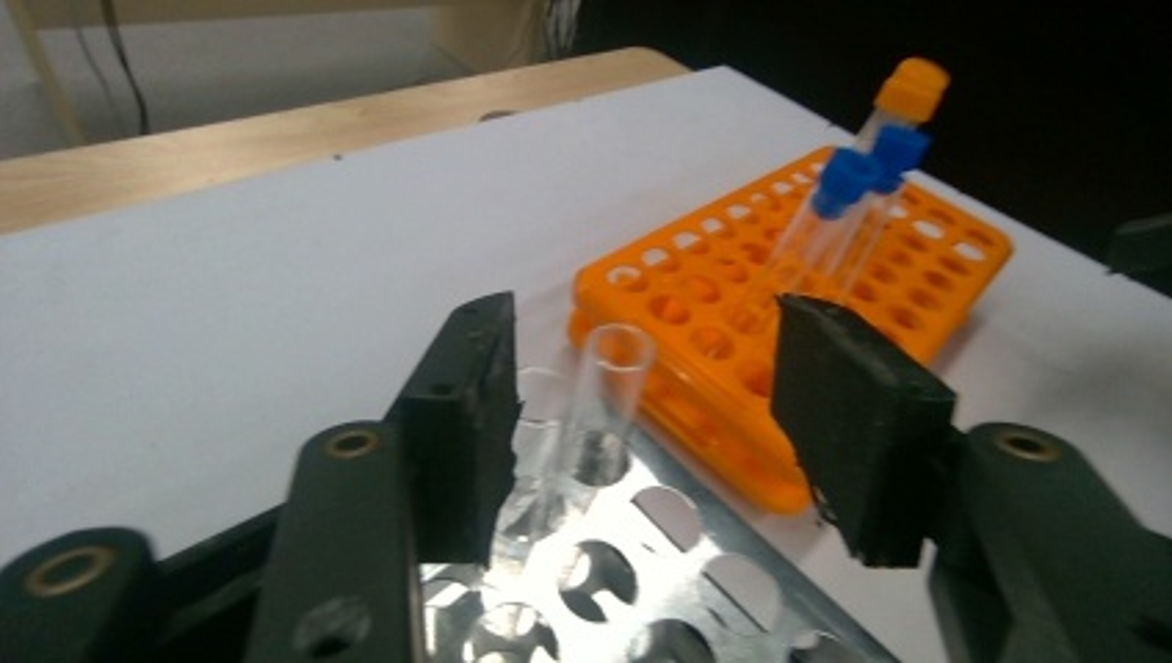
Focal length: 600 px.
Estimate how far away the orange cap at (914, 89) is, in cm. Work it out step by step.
Physical span ≈ 2.0 cm
Edges: (892, 78), (939, 101)
Span in the image = √((939 − 892)² + (101 − 78)²) = 52 px
Depth = focal length × physical span / span in the image = 600 × 2.0 / 52 = 23.1 cm
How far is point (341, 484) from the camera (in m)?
0.06
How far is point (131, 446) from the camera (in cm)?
21.2
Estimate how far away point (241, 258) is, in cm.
28.8
